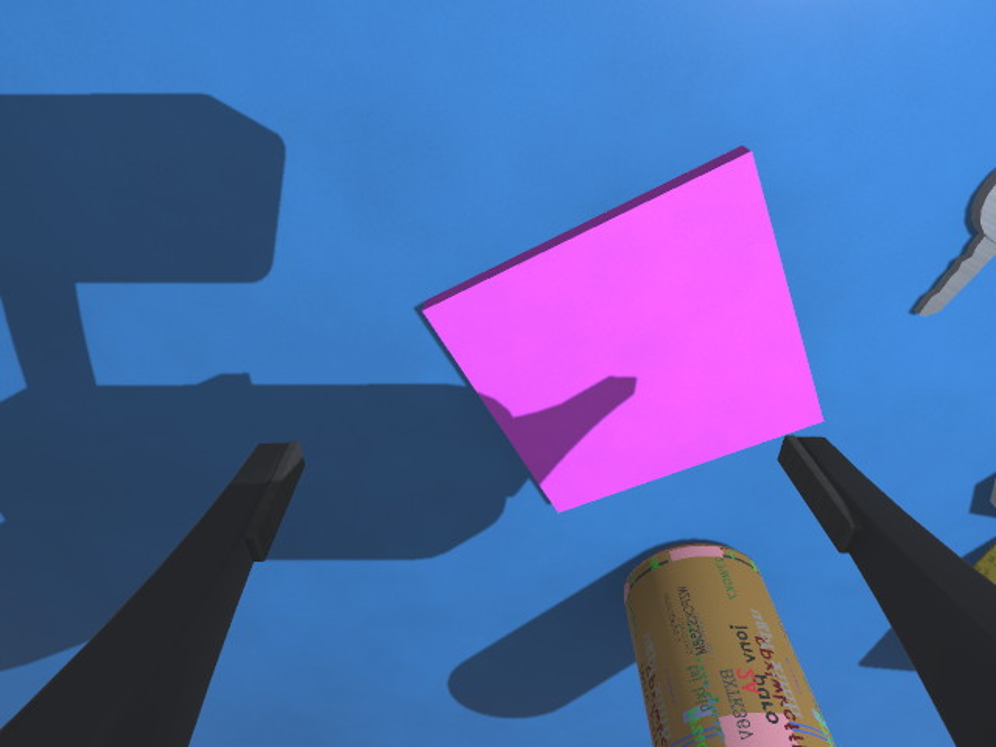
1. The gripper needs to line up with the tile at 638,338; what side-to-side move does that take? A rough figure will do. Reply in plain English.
The lateral move that lines the hand up with the tile at 638,338 is 3 centimeters to the right.
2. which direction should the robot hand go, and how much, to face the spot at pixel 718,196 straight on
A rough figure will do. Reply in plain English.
To line the gripper up with the spot at pixel 718,196, it should move 4 centimeters to the right and 4 centimeters up.
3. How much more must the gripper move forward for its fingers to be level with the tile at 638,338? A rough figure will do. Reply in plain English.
The forward distance from the fingertips along the approach axis to the tile at 638,338 is 5 centimeters.
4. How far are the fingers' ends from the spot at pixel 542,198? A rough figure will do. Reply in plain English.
From the end effector fingertips to the spot at pixel 542,198 it is 7 centimeters.
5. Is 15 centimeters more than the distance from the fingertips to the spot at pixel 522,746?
No.
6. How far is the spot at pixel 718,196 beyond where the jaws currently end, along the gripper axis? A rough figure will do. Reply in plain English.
Counting only the direction the gripper points, the spot at pixel 718,196 is ahead of the jaw tips by 5 centimeters.
